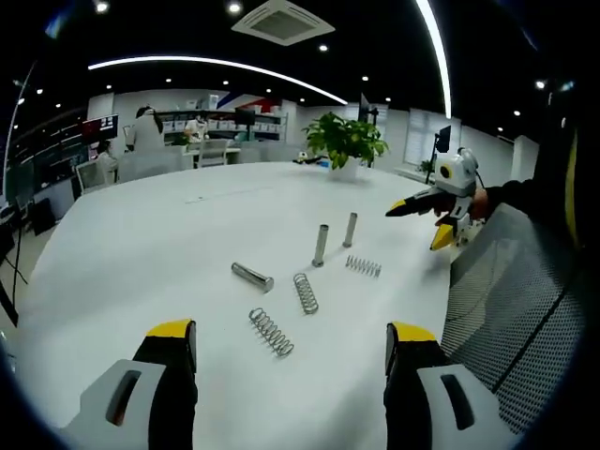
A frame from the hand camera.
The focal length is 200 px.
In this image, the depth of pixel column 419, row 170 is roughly three hundred forty-eight centimetres.
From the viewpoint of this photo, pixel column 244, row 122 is three hundred fifty-six centimetres away.
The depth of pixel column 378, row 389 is eleven centimetres.
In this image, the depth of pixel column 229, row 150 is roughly two hundred eighty-five centimetres.
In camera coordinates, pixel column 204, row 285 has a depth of twenty-one centimetres.
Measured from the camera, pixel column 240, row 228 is thirty-six centimetres away.
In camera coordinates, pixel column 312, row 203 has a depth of fifty-three centimetres.
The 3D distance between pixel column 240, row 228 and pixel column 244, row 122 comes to four hundred five centimetres.
